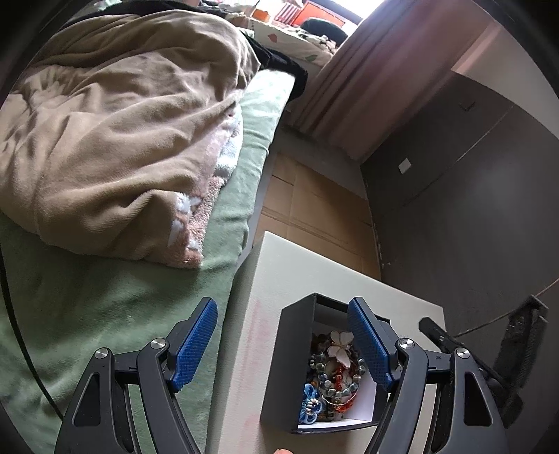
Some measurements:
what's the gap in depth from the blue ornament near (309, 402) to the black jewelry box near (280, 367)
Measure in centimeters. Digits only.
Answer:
2.2
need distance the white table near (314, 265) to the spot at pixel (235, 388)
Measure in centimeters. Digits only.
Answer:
16.7
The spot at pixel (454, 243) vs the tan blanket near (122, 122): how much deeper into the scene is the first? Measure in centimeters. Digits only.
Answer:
52.7
